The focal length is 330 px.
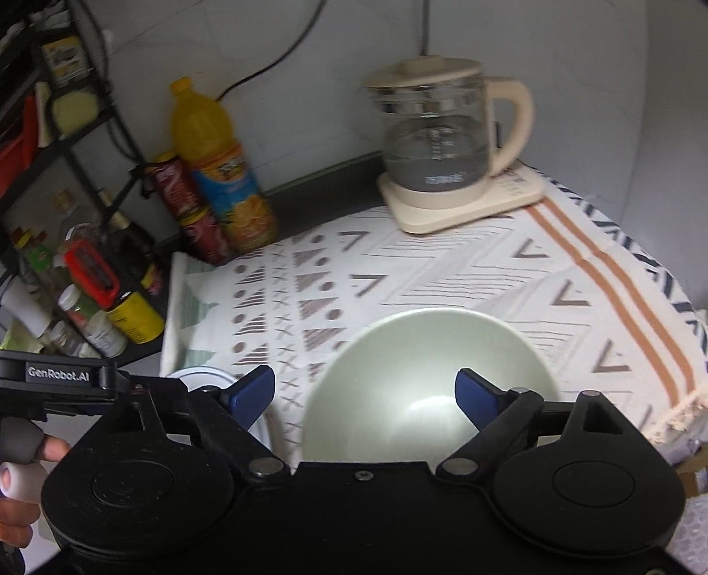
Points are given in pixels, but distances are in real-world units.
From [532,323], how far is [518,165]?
0.918 ft

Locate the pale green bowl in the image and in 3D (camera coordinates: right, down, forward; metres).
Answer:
(424,353), at (0.041, 0.041, 0.222)

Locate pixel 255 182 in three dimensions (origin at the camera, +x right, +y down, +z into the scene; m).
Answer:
(-0.157, -0.160, 0.434)

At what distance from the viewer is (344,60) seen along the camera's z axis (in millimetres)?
400

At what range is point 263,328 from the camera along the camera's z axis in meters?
0.38

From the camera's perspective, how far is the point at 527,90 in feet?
1.07

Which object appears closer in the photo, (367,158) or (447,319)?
(447,319)

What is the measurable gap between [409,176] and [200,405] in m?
0.37

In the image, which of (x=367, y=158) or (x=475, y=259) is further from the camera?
(x=367, y=158)

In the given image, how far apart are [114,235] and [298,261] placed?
26.3cm

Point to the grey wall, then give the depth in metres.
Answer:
(310, 67), 0.395 metres

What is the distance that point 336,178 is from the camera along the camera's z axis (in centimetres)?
51.5

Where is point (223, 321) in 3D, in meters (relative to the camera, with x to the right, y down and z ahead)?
(-0.187, 0.037, 0.406)

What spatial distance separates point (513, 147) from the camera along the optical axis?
0.39 m

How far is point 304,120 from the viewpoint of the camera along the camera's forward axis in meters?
0.45

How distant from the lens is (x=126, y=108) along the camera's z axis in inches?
13.18

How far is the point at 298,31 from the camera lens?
34.9 centimetres

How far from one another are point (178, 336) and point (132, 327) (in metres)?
0.07

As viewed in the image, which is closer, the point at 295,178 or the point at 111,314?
the point at 111,314

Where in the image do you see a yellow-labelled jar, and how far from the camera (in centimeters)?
(135, 318), 35.5 centimeters
